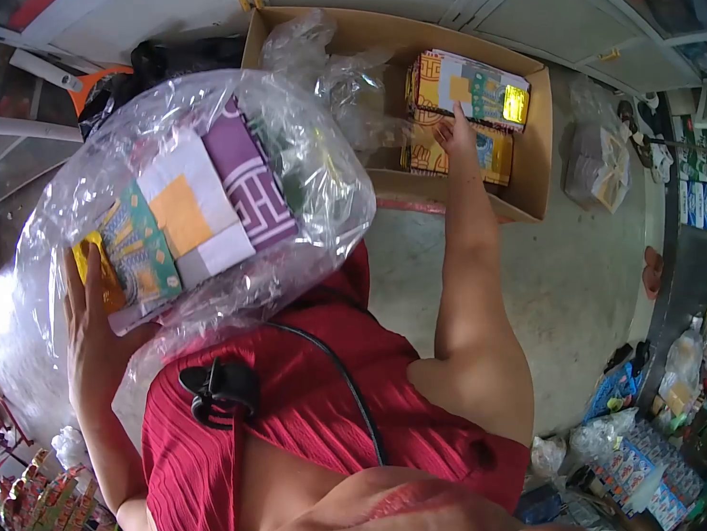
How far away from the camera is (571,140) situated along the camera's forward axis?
0.794 metres

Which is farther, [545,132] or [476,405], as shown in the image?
[545,132]

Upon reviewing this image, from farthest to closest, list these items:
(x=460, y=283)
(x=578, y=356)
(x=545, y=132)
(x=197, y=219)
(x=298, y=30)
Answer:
(x=578, y=356) → (x=545, y=132) → (x=298, y=30) → (x=460, y=283) → (x=197, y=219)

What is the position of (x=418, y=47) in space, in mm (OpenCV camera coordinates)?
(157, -524, 554)

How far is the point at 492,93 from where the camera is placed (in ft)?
1.916

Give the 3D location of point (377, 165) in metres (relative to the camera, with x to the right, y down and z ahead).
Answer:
(0.066, -0.270, 0.766)

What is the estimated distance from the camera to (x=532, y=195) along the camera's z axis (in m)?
0.602

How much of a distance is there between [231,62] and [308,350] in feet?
2.073

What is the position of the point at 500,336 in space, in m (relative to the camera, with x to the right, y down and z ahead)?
(0.131, 0.063, 0.234)

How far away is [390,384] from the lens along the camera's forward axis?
0.635ft

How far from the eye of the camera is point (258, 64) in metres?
0.501

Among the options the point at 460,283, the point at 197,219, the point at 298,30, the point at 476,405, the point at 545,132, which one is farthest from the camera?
the point at 545,132

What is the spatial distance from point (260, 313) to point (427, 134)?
0.603 meters

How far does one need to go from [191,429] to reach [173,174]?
8.36 inches

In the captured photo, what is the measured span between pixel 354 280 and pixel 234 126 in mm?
327

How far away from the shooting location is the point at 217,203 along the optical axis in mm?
219

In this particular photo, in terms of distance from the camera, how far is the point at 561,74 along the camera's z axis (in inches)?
29.44

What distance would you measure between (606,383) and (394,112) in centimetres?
174.0

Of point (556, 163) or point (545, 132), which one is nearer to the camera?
point (545, 132)

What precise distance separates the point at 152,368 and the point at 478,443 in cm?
27.9

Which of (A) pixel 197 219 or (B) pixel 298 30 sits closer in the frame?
(A) pixel 197 219

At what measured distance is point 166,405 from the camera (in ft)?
0.599

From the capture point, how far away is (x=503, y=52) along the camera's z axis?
0.506 m
